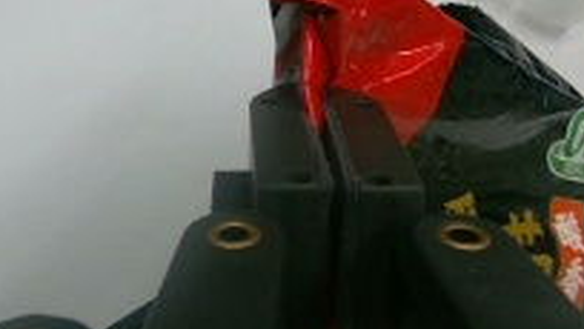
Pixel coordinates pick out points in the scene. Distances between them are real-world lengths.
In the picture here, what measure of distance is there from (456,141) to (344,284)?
0.06m

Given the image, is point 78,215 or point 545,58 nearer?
point 78,215

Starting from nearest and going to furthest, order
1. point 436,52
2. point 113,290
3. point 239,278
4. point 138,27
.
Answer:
point 239,278, point 436,52, point 113,290, point 138,27

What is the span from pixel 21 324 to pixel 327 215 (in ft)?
0.13

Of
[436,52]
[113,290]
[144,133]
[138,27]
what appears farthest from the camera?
[138,27]

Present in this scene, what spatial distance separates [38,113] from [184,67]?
63 millimetres

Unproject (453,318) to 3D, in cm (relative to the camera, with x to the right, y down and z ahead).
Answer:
(1.7, 1.6, 6.6)

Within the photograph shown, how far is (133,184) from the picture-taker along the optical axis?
9.20 inches

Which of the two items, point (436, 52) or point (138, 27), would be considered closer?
point (436, 52)

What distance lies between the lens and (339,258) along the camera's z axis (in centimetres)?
8.9

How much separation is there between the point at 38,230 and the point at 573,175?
0.17m

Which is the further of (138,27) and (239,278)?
(138,27)

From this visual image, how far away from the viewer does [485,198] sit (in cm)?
13.1

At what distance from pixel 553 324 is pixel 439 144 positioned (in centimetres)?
7.2

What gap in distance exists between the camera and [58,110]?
0.796ft

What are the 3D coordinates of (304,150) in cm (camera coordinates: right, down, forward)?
(0.2, -0.2, 9.5)

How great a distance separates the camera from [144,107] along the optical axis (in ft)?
0.83

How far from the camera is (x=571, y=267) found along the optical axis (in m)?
0.13

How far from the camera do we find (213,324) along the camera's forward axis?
0.204ft

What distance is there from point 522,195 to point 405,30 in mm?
43

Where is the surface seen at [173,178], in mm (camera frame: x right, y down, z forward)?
(-46, 6, 239)

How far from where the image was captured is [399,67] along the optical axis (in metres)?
0.13

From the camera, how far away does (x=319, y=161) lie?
92 millimetres
